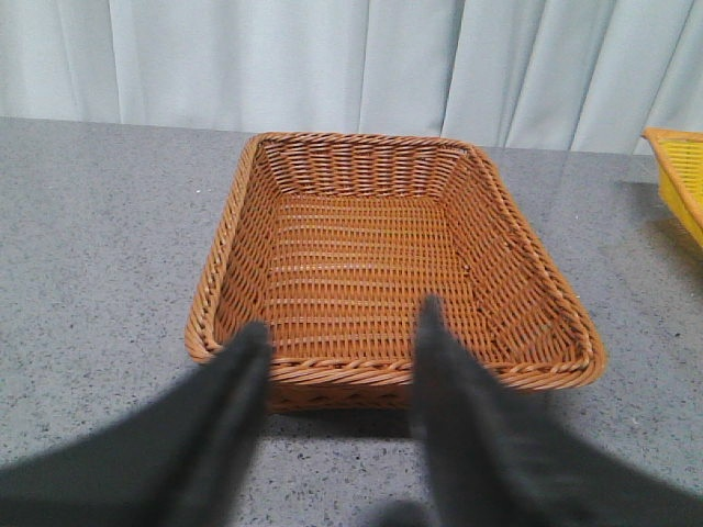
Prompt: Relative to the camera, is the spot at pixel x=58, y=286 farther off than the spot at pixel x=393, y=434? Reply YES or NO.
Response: YES

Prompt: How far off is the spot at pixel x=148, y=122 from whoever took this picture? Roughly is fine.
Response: around 72 centimetres

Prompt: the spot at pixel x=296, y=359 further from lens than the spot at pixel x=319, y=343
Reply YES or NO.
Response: NO

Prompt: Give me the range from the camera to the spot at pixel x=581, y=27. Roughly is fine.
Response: around 68 centimetres

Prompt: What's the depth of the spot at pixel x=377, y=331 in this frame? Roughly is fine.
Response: around 40 centimetres

